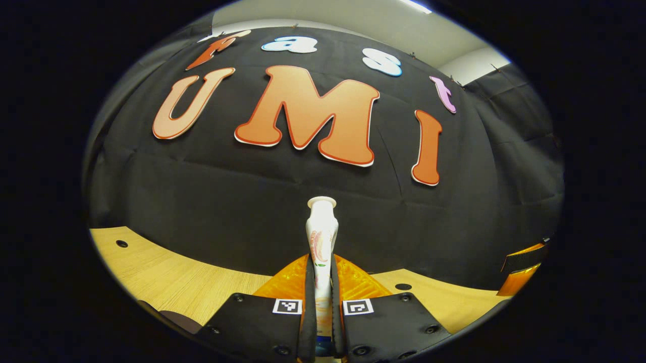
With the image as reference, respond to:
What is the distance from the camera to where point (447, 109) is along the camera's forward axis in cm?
60.3

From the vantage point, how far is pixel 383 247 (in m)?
0.484

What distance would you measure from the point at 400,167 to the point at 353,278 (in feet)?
1.581

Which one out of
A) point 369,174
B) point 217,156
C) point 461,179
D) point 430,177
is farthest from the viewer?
point 461,179

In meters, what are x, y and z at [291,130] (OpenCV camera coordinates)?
(-0.084, -0.169, 0.407)

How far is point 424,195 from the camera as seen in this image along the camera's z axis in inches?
20.66

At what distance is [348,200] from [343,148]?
16.4cm

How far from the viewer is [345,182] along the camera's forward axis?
447 mm

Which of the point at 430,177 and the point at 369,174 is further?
the point at 430,177

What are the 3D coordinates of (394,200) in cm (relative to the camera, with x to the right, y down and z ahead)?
(23.2, 5.4, 48.5)

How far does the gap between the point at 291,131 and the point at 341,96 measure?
0.710ft

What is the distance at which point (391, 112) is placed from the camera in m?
0.482

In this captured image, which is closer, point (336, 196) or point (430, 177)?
point (336, 196)

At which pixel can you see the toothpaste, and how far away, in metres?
(321, 237), 0.128 metres

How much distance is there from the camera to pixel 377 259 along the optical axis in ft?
1.583

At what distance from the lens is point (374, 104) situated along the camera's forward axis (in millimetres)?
465

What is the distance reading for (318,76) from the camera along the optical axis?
0.426 meters

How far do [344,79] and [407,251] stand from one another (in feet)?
2.464
